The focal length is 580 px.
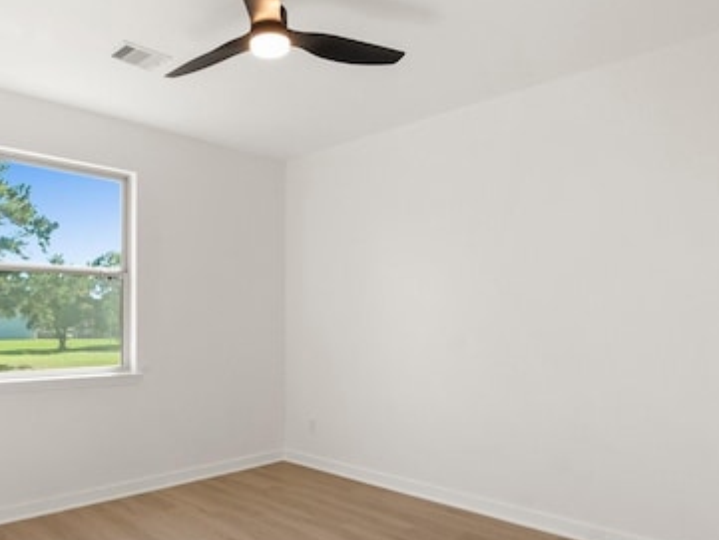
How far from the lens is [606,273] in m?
3.55

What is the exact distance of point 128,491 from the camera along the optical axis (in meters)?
3.85

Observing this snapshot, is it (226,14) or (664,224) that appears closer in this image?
(226,14)

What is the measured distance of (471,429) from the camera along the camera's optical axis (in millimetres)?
3993

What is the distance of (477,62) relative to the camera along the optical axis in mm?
3446

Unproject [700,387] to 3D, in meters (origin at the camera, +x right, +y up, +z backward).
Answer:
(1.68, -0.61, -3.21)

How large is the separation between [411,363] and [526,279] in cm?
102

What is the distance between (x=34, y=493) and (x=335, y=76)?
3173 millimetres

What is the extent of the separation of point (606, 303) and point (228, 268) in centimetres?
273

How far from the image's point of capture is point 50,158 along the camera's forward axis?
363 cm

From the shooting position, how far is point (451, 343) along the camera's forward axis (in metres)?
4.14

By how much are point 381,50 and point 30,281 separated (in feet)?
8.62

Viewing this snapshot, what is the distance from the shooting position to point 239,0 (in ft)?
8.64

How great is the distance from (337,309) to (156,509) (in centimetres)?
207

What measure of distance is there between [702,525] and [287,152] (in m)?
3.76

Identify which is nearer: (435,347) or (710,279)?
(710,279)

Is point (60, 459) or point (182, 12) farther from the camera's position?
point (60, 459)

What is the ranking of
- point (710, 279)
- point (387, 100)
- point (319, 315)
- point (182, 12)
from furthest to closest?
1. point (319, 315)
2. point (387, 100)
3. point (710, 279)
4. point (182, 12)

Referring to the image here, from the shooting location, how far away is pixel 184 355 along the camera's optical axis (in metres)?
4.34

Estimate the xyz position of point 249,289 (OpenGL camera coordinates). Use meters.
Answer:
(-0.95, -0.18, -4.89)

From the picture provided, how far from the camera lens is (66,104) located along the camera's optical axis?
12.1 feet

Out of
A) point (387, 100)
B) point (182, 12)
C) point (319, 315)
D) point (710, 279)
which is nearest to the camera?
point (182, 12)

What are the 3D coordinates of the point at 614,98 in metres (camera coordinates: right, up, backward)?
(1.37, 0.93, -3.56)
